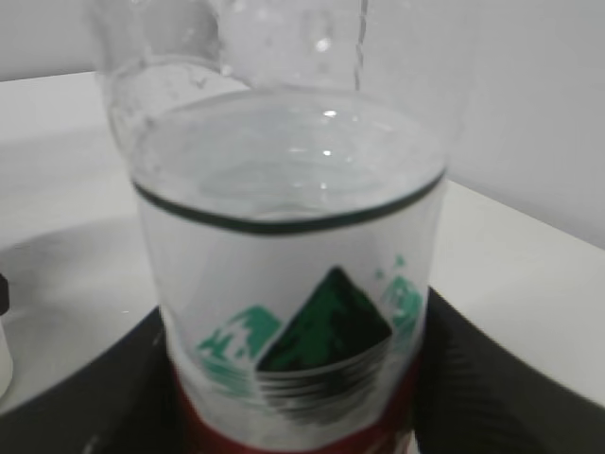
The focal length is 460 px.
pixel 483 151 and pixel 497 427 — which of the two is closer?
pixel 497 427

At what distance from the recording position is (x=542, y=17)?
0.979 ft

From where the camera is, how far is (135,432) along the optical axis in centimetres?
7.0

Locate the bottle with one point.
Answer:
(288, 285)

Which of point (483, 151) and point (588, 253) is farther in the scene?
point (483, 151)

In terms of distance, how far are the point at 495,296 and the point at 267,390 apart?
0.666 feet

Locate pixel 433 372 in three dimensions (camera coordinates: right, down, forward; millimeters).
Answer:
(25, 31, 89)

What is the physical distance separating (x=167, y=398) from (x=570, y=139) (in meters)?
0.30

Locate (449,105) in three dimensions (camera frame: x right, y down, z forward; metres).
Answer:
(0.116, -0.084, 0.374)

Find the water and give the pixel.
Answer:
[285,161]

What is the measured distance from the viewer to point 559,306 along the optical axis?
23.4 centimetres

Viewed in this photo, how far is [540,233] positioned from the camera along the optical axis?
300 mm

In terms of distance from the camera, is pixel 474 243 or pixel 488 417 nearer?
pixel 488 417

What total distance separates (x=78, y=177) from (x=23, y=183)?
0.04 m

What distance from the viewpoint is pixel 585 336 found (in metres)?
0.22

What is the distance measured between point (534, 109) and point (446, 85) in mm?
75

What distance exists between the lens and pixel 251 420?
0.07 m

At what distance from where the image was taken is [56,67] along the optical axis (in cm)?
69.0

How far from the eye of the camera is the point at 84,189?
0.35m
